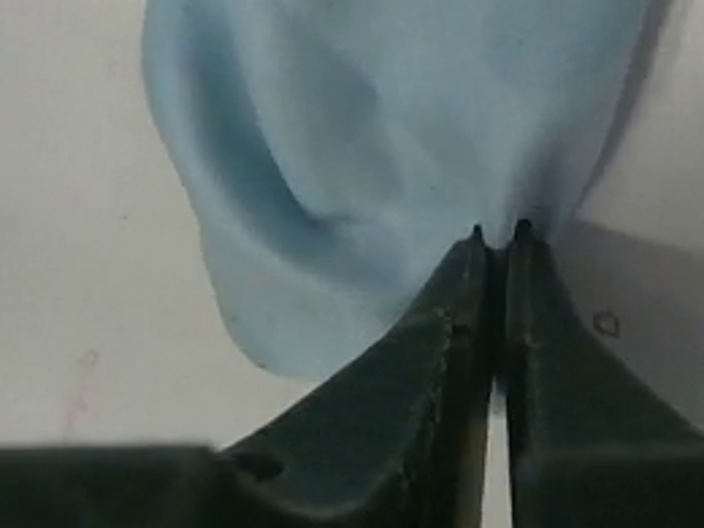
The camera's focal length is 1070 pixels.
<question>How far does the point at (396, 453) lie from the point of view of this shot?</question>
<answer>0.081 m</answer>
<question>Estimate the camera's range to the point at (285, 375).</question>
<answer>0.186 m</answer>
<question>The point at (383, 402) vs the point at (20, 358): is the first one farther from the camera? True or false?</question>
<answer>false</answer>
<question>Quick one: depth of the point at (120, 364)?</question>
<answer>0.211 m</answer>
